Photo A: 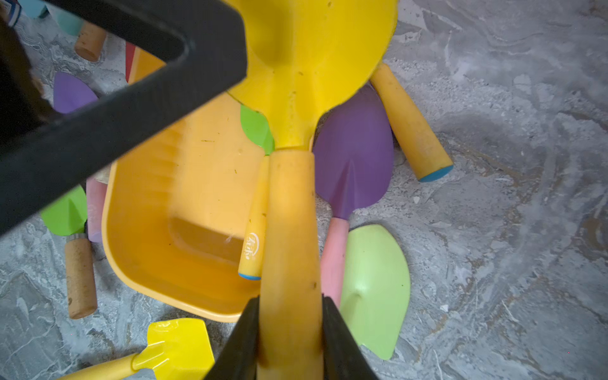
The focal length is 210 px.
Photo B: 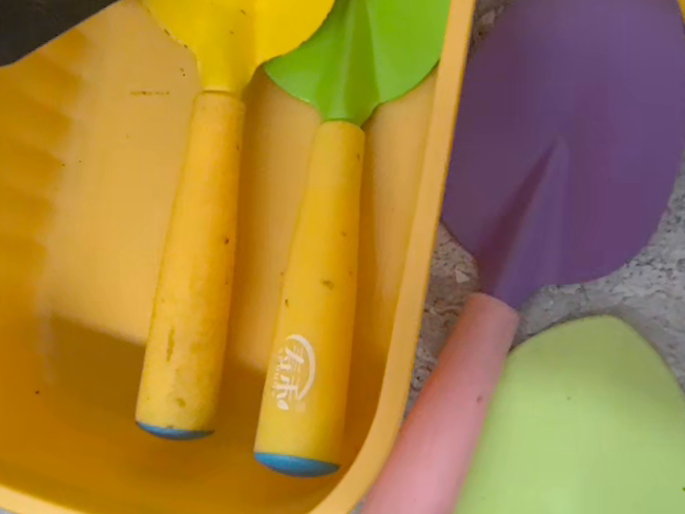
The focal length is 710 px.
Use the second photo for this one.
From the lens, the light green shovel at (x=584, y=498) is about 21.1 cm away.
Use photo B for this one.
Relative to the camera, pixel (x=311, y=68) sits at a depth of 24.2 cm.
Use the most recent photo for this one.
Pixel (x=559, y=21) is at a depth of 22.0 cm.
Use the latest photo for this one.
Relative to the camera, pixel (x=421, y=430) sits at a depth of 20.4 cm.
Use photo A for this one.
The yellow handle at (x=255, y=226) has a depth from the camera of 18.2 cm.
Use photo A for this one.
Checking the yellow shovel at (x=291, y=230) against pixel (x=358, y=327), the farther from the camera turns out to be pixel (x=358, y=327).
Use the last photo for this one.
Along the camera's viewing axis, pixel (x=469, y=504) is 22.0 cm out.
